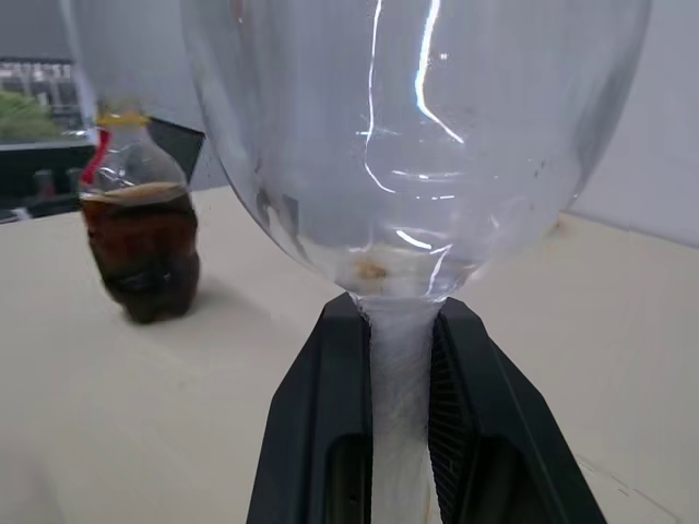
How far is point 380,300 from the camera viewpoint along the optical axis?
0.083 m

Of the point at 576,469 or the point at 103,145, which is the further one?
the point at 103,145

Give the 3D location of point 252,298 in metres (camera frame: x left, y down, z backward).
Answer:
(0.073, 0.030, -0.349)

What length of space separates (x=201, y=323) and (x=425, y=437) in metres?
0.265

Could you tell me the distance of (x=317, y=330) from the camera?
78mm

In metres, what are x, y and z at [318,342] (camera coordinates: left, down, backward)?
(0.004, 0.014, -0.075)

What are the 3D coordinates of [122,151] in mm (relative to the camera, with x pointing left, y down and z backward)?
(139, -70, -270)

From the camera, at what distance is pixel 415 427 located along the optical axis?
8.0cm

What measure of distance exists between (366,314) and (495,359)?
0.024 meters

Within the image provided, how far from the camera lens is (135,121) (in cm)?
27.0

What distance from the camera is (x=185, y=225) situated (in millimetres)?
297

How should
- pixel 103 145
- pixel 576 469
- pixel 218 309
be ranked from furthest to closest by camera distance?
pixel 218 309 > pixel 103 145 > pixel 576 469

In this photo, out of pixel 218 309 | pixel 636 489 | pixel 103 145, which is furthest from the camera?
pixel 218 309

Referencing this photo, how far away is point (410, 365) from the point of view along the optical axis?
3.10 inches

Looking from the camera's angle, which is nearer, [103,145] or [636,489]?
[636,489]

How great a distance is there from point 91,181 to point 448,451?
277 millimetres

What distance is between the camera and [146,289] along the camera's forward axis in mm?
295

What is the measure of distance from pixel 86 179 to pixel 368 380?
27.0 centimetres

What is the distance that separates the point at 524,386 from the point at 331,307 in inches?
1.42

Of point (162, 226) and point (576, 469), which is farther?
point (162, 226)

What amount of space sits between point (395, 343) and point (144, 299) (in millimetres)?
264

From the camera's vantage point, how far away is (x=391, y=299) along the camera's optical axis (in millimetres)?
83

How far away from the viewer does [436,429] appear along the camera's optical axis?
0.075 meters
